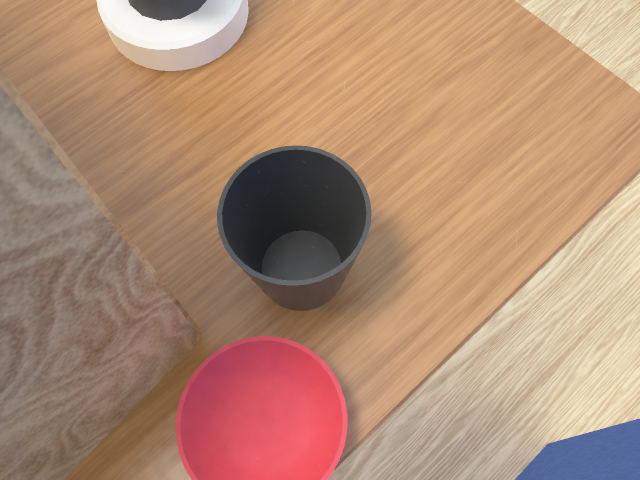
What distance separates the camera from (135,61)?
20.78 inches

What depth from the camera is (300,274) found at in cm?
45.5

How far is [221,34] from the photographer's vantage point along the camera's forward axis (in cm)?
51.3

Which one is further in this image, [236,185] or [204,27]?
[204,27]

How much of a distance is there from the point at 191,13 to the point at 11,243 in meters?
0.344

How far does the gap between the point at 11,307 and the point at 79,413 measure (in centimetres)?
13.8

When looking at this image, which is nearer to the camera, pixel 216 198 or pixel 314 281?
pixel 314 281

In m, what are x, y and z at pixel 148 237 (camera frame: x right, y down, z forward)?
(-0.129, -0.002, 0.473)

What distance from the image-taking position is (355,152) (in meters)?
0.498

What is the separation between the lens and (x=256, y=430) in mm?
414

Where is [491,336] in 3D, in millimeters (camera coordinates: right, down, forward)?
(381, 214, 1399)

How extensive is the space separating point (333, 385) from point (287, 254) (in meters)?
0.106

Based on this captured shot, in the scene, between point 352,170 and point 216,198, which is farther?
point 216,198

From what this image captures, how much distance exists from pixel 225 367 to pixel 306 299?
0.241 feet

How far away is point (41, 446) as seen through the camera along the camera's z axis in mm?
348

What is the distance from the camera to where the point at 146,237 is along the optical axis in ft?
1.552

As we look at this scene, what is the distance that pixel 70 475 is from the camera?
409 mm
